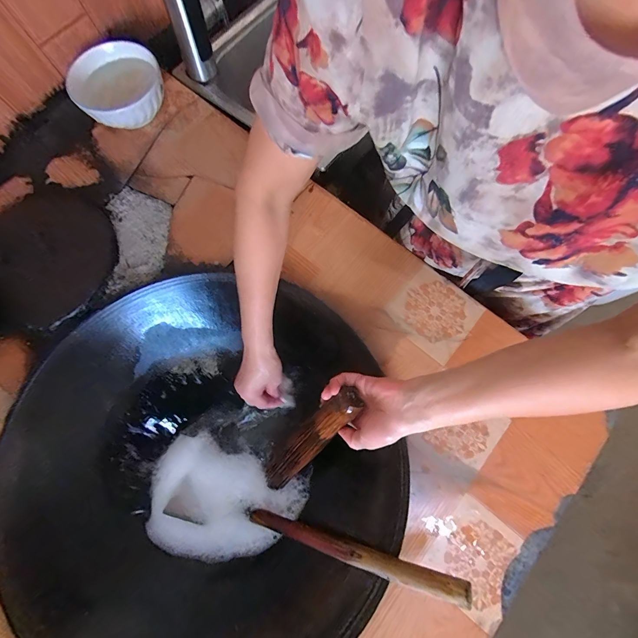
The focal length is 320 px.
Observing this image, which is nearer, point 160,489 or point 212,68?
point 160,489

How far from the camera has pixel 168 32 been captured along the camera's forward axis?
2.116ft

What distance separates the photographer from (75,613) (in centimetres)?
42.6

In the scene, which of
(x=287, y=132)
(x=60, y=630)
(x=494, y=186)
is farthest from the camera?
(x=60, y=630)

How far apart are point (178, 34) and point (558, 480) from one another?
92.0 cm

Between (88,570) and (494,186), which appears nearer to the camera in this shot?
(494,186)

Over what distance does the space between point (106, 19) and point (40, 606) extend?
2.989 ft

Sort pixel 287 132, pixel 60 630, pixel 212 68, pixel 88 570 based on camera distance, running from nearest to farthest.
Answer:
pixel 287 132 < pixel 60 630 < pixel 88 570 < pixel 212 68

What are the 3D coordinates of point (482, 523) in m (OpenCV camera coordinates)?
(0.223, 0.279, 0.436)

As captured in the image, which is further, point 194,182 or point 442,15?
point 194,182

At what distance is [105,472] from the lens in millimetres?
518

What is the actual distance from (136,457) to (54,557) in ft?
0.493

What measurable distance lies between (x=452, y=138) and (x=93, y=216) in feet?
1.944

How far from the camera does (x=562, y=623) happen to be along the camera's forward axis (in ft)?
3.328

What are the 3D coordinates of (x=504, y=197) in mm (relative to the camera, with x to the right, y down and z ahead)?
(134, -88, 232)

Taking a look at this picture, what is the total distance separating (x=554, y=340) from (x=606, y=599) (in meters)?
1.188

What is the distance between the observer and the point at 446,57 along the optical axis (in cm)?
20.2

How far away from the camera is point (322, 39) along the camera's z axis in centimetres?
18.7

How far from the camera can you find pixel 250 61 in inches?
29.59

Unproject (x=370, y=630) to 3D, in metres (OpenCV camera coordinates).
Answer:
(0.065, 0.388, 0.399)

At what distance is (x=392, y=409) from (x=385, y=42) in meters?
0.331

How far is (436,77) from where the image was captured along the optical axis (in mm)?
216

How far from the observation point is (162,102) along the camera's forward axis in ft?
1.923
